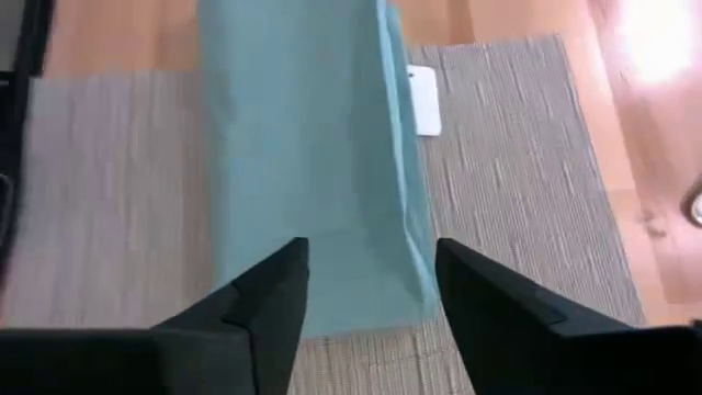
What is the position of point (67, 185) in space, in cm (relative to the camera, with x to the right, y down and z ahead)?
(-16.9, -0.8, 20.9)

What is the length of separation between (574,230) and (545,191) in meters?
0.030

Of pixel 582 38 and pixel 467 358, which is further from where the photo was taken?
pixel 582 38

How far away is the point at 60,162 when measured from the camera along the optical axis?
21.2 centimetres

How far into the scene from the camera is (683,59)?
267mm

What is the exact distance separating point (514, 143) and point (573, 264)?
8.5 centimetres

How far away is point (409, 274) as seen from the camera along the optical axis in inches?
7.65

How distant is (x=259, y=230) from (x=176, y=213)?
0.175 ft

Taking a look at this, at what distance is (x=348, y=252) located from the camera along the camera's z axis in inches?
7.71

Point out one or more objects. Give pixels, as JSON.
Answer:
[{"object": "folded napkin", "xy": [302, 165]}]

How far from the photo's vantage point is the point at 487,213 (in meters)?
0.222

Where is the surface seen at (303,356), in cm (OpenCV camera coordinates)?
(-2.6, 8.6, 19.3)

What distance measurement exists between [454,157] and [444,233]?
0.051m

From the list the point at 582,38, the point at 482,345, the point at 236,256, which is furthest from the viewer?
the point at 582,38

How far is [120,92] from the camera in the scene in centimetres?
22.7

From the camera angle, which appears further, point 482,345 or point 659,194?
point 659,194

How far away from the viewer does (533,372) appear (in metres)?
0.061

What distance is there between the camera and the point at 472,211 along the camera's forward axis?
0.729 ft
